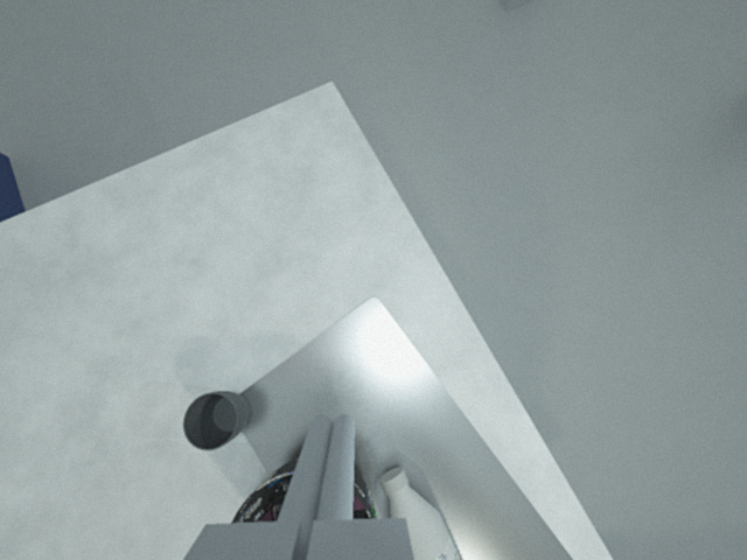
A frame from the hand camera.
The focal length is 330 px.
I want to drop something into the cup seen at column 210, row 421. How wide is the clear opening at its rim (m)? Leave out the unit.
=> 0.056
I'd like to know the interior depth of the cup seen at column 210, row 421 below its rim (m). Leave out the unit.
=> 0.052
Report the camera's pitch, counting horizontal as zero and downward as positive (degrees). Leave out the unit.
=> 77
